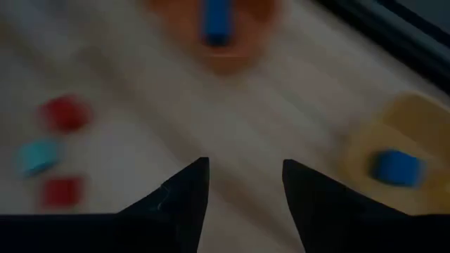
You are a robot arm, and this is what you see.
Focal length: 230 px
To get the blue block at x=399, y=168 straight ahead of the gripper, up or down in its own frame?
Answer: You'd move down.
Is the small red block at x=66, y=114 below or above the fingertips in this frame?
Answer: The small red block at x=66, y=114 appears above the fingertips in the frame.
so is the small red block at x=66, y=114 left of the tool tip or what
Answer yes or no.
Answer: yes
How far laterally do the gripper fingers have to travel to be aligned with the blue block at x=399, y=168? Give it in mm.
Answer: Close to 160 millimeters right.
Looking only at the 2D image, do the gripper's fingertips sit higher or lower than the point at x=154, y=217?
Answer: The gripper's fingertips are higher in the 2D image.
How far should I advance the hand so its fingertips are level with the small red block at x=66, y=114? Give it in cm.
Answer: Roughly 14.2 centimeters ahead of the tips.
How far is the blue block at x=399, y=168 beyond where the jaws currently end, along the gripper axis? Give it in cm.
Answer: 10.1 centimeters more.
